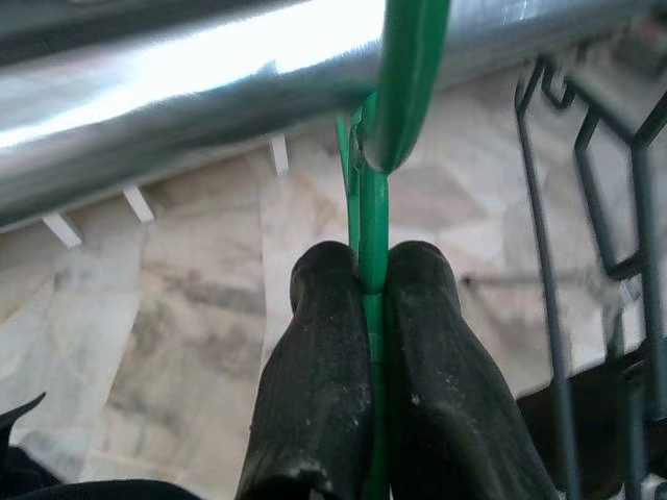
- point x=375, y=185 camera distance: 0.078m
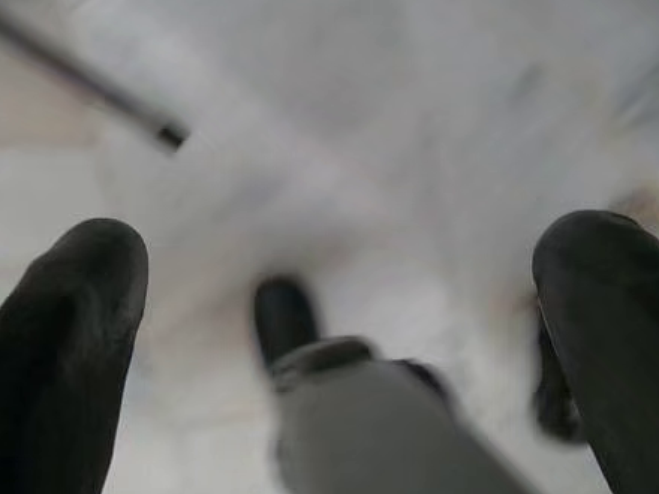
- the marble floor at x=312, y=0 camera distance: 0.556m
